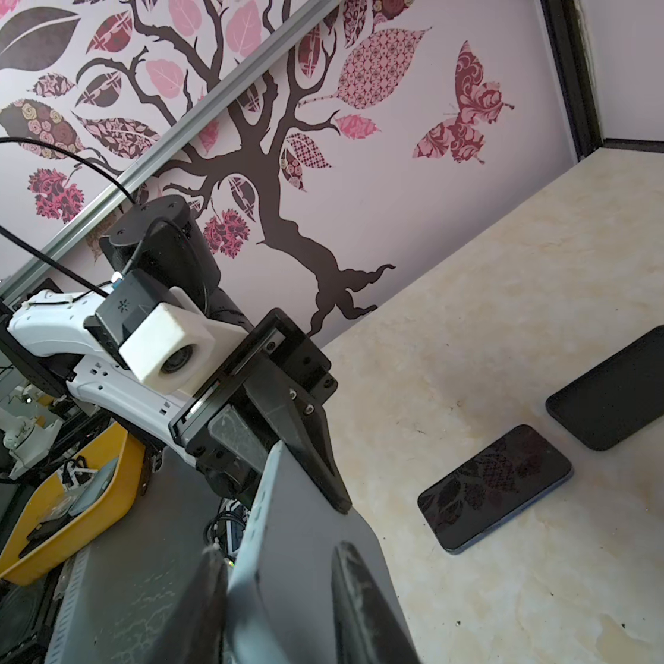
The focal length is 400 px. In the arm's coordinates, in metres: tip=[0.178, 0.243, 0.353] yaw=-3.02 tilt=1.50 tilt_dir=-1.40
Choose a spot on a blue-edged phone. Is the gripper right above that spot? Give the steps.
Blue-edged phone: pixel (521, 466)
Spot straight below the gripper: (274, 568)
Gap right in the picture ~ 0.096 m
Gap up in the picture ~ 0.229 m
Picture right, in the arm's axes = (cos(yaw), sin(yaw)) = (cos(-3.02), sin(-3.02)) = (-0.993, -0.121)
Picture up, in the arm's axes = (-sin(yaw), cos(yaw)) = (0.121, -0.993)
Move = gap right * picture right + gap up * picture up = 0.096 * (-0.993, -0.121) + 0.229 * (0.121, -0.993) = (-0.068, -0.239) m
Target = tip + move = (0.178, 0.243) + (-0.068, -0.239) = (0.110, 0.004) m
Length of the move = sqrt((-0.068)**2 + (-0.239)**2) = 0.248 m
Lined up (within 0.02 m)? 0.248 >= 0.02, so no
